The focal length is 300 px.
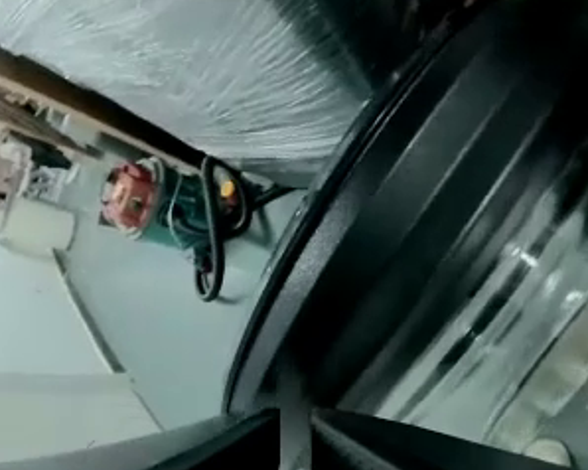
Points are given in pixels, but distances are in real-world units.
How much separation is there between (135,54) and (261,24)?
240 mm

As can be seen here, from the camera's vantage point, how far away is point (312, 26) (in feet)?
1.299

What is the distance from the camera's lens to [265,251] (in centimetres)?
105.2

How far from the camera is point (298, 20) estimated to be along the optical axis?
1.259 ft

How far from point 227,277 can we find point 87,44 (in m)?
0.869

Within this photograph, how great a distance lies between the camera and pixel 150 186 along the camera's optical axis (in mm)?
940

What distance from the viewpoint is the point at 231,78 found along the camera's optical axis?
1.587 ft

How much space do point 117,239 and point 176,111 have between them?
58.55 inches

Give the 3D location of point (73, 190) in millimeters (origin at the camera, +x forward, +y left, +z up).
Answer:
(2716, 2281, 495)

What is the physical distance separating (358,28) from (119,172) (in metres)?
0.886

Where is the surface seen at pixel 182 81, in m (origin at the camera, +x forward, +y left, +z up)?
(0.511, 0.207, 0.286)

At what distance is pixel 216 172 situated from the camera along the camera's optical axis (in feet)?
3.575

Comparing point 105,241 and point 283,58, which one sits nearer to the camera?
point 283,58

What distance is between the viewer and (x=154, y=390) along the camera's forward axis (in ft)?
4.071

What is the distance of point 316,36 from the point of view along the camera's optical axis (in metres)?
0.409

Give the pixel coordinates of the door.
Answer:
(466, 151)

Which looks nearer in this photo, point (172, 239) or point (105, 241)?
point (172, 239)

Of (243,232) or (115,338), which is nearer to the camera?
(243,232)
